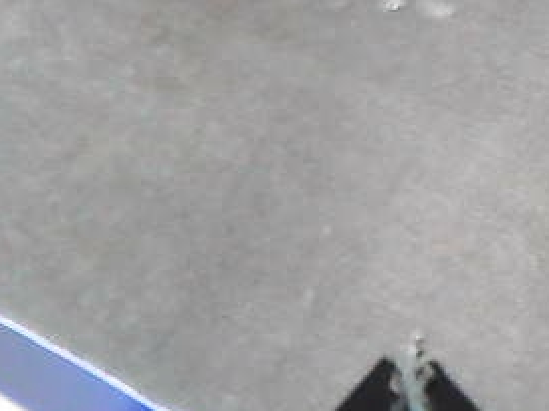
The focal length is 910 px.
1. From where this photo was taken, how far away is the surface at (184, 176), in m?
0.438
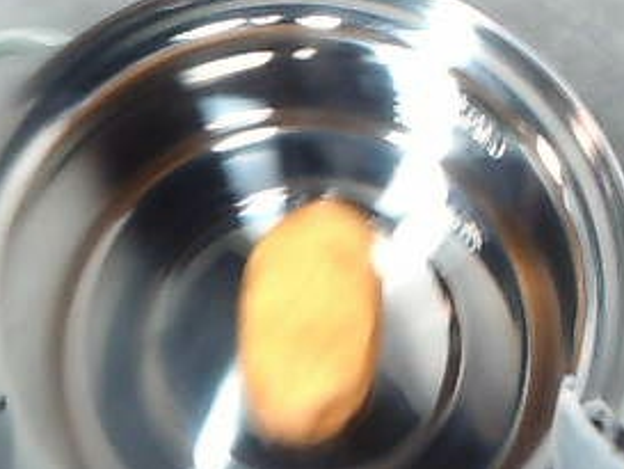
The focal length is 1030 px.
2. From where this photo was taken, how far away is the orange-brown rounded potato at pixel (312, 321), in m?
0.375
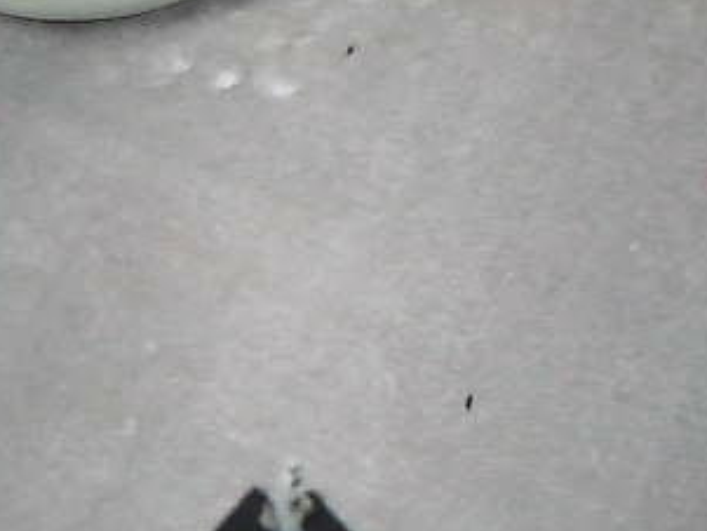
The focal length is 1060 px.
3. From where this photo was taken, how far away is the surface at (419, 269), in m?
0.406
